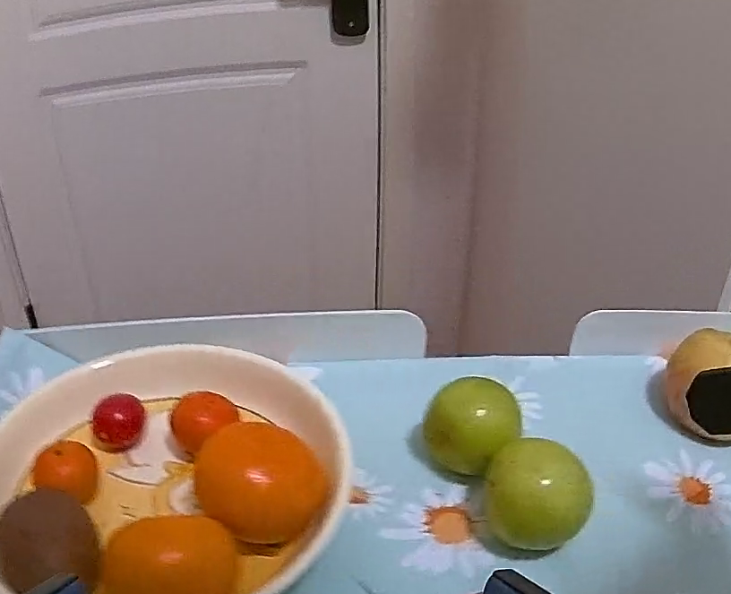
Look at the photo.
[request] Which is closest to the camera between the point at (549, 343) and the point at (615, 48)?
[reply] The point at (615, 48) is in front.
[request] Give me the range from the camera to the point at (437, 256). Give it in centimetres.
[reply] It's 141.3 cm away.
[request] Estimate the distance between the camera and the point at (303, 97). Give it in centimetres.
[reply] Estimated at 120.2 cm.
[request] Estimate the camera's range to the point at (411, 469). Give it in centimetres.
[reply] Approximately 35.8 cm.
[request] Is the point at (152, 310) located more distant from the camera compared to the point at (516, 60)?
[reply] yes
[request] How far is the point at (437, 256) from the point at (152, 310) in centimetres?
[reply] About 61.9 cm, straight-line.
